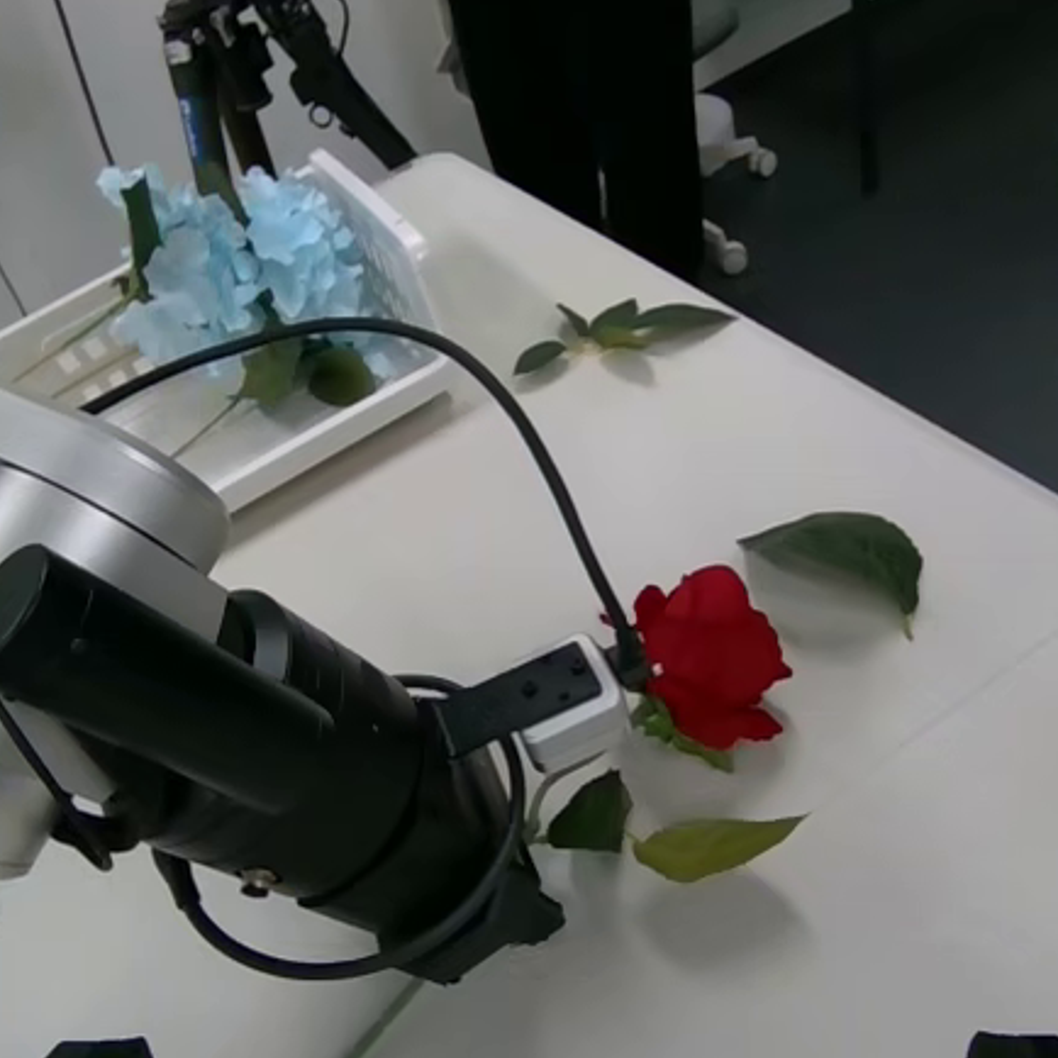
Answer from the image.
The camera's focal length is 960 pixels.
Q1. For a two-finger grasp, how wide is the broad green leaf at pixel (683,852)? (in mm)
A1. approx. 19 millimetres

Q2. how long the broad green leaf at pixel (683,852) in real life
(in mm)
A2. approx. 65 millimetres

